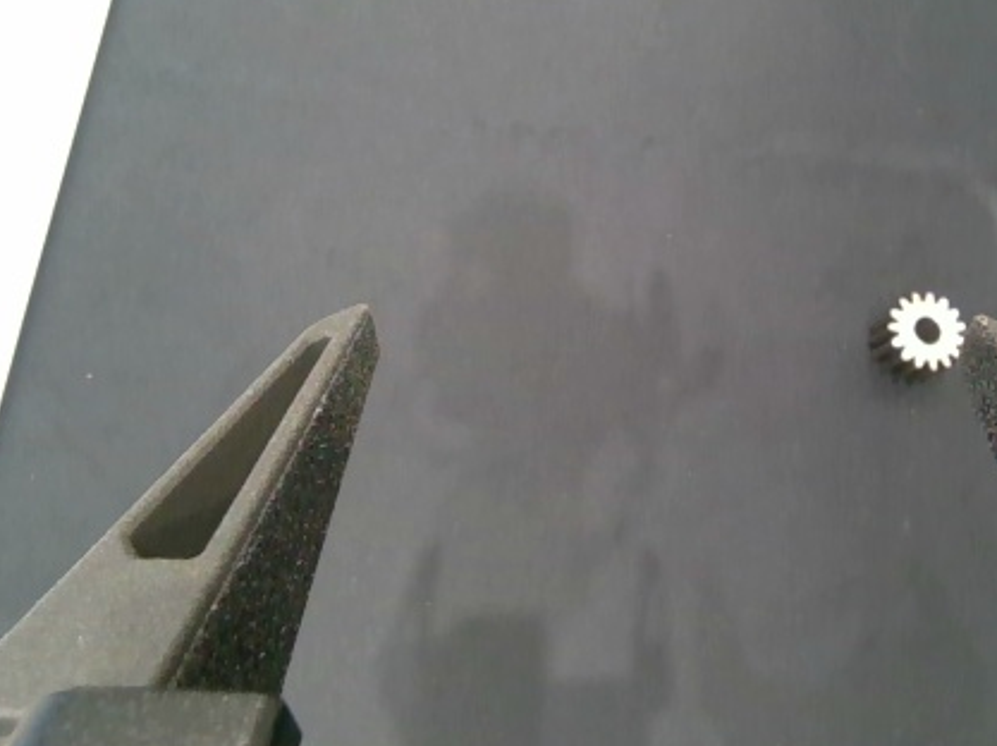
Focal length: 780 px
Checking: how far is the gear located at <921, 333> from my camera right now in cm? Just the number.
41.3
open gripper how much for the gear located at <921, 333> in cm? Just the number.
4.6
